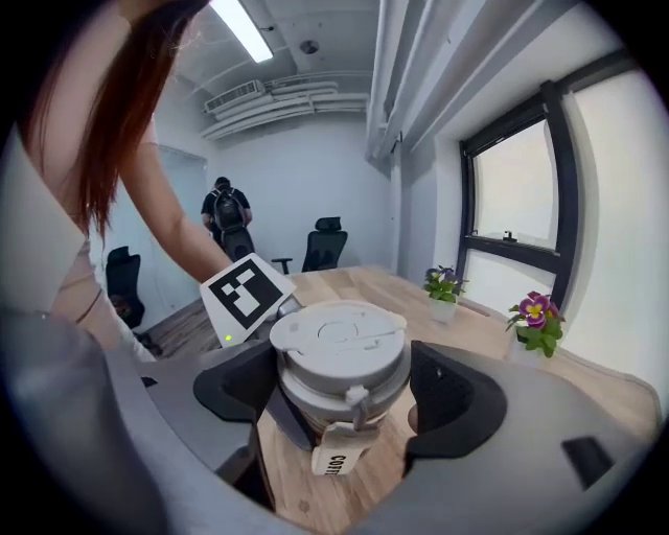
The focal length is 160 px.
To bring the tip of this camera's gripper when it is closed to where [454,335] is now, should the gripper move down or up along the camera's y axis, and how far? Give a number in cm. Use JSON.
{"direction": "down", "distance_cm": 12.0}

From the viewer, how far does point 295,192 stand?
2.264m

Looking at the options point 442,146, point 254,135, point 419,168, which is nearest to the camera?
point 442,146

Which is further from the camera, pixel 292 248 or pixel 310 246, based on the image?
pixel 292 248

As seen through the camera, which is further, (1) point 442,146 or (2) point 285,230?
(2) point 285,230

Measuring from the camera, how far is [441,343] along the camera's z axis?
1.002 feet

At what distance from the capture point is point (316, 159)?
2.127m

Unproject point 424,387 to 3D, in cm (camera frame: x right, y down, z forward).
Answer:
(4.2, 6.0, 6.2)

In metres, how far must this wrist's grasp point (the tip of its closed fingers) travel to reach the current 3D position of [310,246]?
1.837

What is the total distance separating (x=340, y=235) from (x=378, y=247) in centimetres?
89.5

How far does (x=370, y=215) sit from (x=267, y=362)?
2421 mm

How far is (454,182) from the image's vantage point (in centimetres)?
108.3

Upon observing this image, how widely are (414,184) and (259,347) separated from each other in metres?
2.083

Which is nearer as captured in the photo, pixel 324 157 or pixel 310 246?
pixel 310 246

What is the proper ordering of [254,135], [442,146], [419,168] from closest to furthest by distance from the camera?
[442,146] → [419,168] → [254,135]

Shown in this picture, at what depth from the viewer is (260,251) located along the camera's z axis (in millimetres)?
2501

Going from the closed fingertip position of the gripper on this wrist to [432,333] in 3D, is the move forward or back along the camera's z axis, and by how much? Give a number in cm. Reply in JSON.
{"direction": "forward", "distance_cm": 23.5}

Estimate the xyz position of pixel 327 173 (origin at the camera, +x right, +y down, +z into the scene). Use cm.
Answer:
(-20.1, -138.4, 217.7)

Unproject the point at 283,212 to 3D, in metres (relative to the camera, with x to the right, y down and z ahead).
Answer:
(-0.903, -0.841, 2.342)

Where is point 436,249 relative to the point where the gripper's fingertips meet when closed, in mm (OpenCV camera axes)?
(826, -197, 1131)

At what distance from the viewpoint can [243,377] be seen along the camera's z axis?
5.1 centimetres

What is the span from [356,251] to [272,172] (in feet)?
6.098

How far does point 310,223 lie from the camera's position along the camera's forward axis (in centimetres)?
236.9

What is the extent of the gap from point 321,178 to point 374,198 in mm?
858

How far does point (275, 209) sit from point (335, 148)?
1318 millimetres

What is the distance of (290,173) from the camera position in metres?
2.195

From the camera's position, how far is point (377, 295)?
579mm
